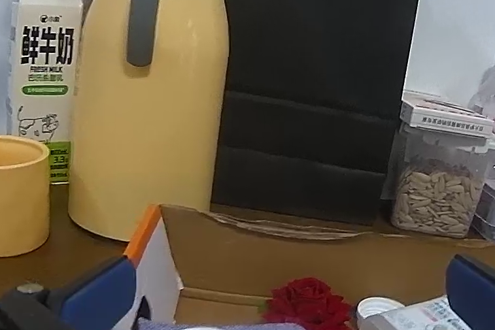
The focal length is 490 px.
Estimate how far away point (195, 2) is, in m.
0.39
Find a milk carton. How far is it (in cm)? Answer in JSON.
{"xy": [46, 15], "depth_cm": 44.9}
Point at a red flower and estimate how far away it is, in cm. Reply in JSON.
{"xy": [307, 301], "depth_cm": 30.7}
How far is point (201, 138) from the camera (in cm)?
42.5
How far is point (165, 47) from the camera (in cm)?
37.6
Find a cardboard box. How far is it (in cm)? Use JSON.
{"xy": [191, 266], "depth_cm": 33.8}
